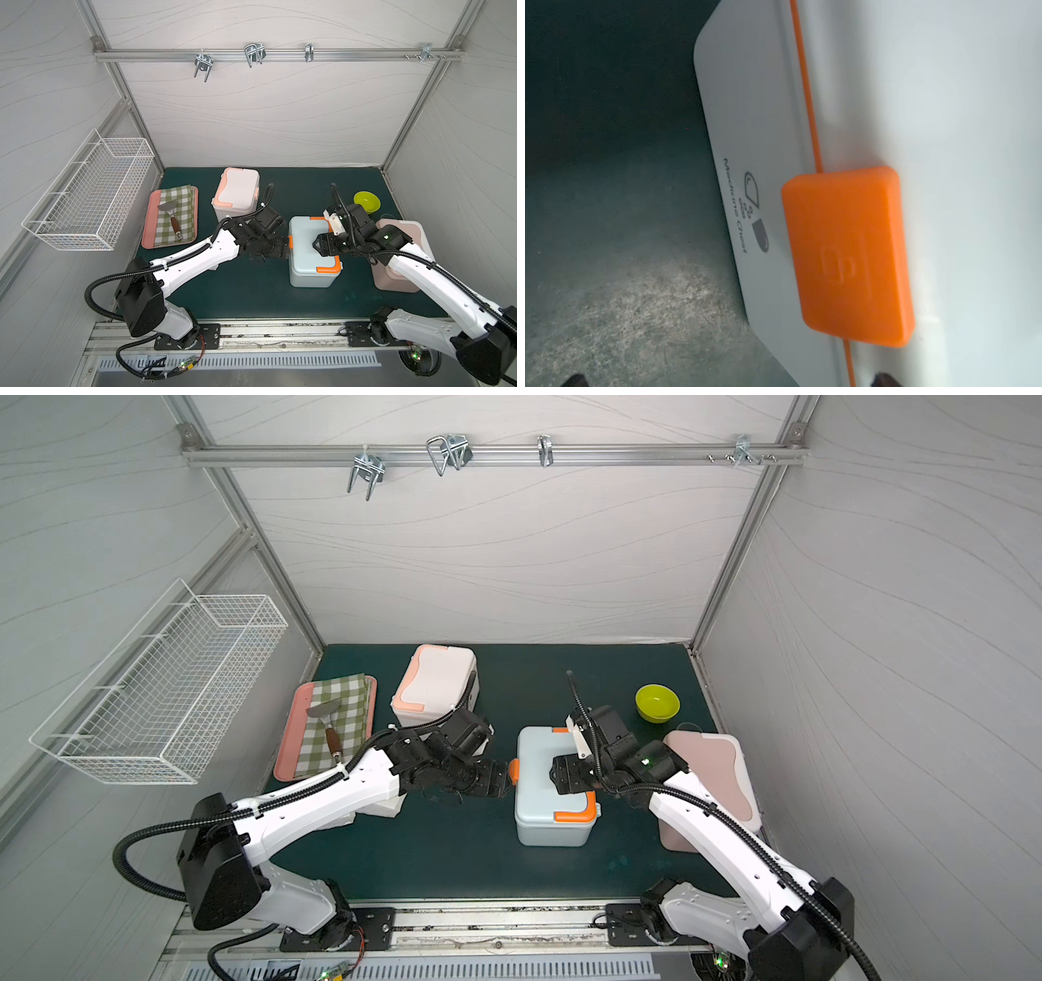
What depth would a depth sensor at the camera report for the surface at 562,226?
Maybe 17.8cm.

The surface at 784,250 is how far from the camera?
It's 15.1cm away.

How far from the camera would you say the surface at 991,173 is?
Depth: 10.7cm.

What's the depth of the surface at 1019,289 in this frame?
It's 11.9cm away.

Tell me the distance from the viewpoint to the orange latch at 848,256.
I'd estimate 10.2cm.

